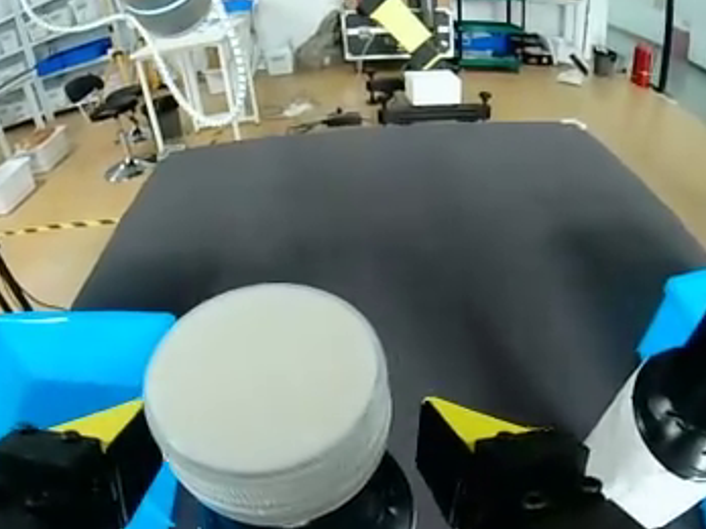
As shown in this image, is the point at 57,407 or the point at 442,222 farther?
the point at 442,222

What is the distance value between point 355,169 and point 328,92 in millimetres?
2852

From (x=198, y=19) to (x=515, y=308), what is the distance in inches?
17.81

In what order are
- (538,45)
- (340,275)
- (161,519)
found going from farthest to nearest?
1. (538,45)
2. (340,275)
3. (161,519)

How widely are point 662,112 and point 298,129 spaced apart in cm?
294.2

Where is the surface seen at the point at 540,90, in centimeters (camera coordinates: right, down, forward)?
(153.1, -137.0, 302.5)

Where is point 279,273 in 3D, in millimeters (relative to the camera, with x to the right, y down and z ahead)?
(-65, 8, 379)

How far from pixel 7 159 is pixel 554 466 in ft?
10.965

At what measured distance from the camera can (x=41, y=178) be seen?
2.386m

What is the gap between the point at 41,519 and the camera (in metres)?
0.049

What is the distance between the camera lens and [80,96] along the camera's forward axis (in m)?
1.992

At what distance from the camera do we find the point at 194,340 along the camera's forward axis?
3.08 inches

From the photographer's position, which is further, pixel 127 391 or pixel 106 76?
pixel 106 76

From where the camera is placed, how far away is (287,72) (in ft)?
11.974

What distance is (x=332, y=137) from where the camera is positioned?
599 mm

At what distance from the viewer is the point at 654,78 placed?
10.544 feet

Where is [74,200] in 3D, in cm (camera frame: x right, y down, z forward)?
(-158.0, -36.5, 207.0)

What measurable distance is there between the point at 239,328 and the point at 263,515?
0.036 m

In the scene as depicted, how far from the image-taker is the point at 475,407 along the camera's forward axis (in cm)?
26.9

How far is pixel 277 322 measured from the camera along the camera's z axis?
82mm

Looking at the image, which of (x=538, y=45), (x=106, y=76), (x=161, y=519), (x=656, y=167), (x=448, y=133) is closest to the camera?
(x=161, y=519)

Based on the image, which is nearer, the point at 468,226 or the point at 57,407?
the point at 57,407

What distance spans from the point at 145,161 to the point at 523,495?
2672 millimetres
